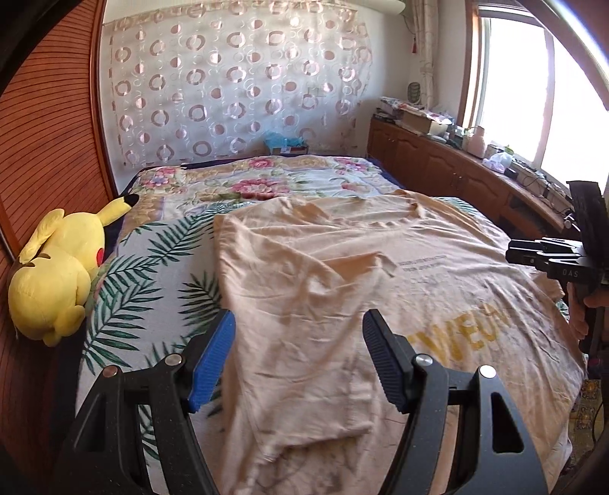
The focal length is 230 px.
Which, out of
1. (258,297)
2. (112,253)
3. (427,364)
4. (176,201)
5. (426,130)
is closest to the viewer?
(427,364)

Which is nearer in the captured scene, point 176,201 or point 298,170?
point 176,201

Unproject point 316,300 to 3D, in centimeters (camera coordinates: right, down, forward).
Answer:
(1.6, 3.7, 19.6)

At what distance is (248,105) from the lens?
1.55 m

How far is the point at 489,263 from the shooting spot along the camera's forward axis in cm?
26.2

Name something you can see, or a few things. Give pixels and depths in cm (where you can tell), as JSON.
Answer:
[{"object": "peach T-shirt", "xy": [343, 274], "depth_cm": 22.0}, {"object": "bed", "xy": [160, 267], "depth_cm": 22.6}, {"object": "yellow plush toy", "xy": [57, 274]}]

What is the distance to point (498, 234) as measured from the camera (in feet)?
1.07

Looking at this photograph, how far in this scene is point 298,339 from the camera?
17.2 cm

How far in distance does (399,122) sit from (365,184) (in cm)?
100.8

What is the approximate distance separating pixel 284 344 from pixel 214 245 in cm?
14.4

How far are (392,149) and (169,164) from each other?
6.104 ft

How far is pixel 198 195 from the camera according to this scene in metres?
0.93

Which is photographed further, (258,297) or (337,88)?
(337,88)

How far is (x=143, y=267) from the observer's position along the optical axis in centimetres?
22.4

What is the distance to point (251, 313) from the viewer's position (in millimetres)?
181

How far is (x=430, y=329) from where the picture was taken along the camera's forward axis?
0.603ft

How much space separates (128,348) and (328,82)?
2096 mm

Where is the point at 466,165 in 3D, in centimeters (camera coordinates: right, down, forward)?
(103.3, -56.0, 109.8)
